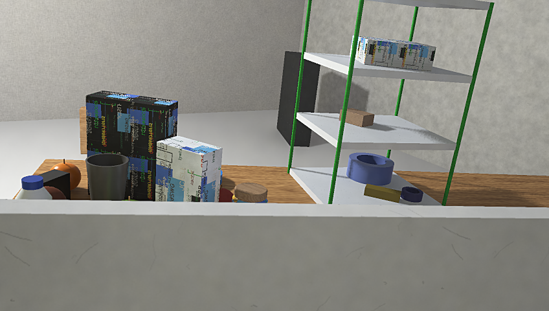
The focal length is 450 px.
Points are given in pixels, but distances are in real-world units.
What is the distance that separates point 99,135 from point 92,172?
12.0 cm

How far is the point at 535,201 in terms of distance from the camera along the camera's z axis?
1169 mm

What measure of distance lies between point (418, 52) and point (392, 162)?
31.0cm

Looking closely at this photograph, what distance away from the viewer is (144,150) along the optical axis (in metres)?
0.877

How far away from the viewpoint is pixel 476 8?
2.981 feet

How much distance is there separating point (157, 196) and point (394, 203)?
0.528 m

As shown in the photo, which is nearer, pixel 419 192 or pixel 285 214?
pixel 285 214

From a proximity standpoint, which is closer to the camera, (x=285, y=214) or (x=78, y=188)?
(x=285, y=214)

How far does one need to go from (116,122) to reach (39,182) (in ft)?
0.679

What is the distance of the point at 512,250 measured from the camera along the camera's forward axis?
13.64 inches

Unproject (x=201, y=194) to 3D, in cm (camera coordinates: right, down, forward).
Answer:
(-12.0, 6.3, 74.1)

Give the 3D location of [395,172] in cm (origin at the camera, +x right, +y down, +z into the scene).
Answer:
(34.0, 4.8, 127.5)

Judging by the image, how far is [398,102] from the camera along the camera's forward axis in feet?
3.956

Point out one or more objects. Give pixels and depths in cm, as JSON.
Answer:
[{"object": "box", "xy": [394, 53], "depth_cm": 93.7}]

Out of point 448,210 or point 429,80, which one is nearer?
point 448,210

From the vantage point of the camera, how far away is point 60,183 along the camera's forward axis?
0.860 metres

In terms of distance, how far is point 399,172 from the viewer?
1.279 m

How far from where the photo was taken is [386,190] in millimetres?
1033
